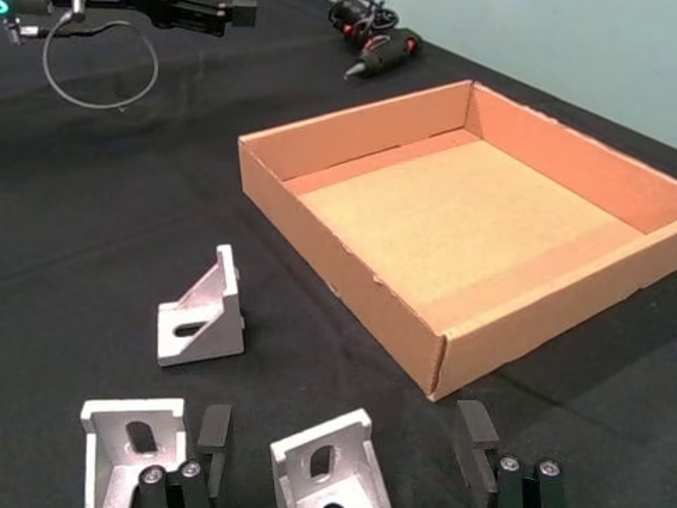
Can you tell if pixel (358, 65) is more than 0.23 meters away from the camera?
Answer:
Yes
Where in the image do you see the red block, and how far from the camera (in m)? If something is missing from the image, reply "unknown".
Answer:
unknown
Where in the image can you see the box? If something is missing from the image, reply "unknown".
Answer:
(333, 263)
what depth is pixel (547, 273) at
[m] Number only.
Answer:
0.320
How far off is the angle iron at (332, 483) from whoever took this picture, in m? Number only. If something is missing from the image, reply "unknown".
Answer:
0.206
